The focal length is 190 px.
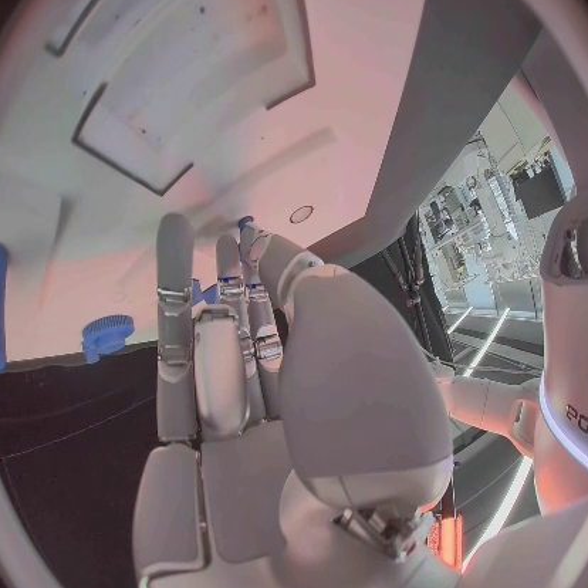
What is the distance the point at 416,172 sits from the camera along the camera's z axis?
18.4 centimetres

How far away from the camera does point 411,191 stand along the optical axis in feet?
0.754

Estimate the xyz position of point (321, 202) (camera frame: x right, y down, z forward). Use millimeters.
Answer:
(24, -65, 162)

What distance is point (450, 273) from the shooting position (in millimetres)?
2844

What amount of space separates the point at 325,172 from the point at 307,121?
47 mm

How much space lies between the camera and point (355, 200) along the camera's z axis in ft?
0.627

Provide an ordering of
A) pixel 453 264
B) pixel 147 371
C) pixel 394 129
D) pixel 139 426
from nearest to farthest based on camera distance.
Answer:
pixel 394 129 < pixel 139 426 < pixel 147 371 < pixel 453 264

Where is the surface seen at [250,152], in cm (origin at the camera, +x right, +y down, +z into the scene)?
(-2.2, -5.6, 8.4)

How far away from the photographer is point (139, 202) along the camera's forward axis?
0.244 feet

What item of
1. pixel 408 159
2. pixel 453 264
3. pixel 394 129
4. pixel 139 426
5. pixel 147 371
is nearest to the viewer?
pixel 394 129

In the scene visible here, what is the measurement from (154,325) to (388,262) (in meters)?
0.699

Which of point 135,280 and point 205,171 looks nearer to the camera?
point 205,171

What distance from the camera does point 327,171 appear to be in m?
0.127

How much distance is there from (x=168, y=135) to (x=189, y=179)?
1.47 inches

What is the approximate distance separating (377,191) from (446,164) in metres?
0.121

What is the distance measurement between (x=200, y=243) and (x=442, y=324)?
175.0 centimetres

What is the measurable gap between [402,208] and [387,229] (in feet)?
0.314

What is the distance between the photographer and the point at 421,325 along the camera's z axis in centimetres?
59.3

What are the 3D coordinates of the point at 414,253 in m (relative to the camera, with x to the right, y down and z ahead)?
(0.427, -0.120, 0.599)

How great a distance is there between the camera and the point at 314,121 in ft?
0.275

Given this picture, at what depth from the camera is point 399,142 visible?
0.407 feet

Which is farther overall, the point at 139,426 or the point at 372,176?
the point at 139,426

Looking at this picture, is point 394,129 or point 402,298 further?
point 402,298
